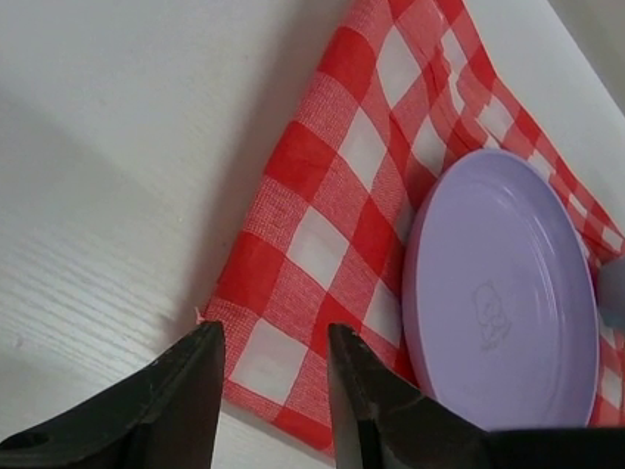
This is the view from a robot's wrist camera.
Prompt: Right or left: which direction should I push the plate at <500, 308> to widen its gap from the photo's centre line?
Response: right

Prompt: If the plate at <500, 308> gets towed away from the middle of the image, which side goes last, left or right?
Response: left

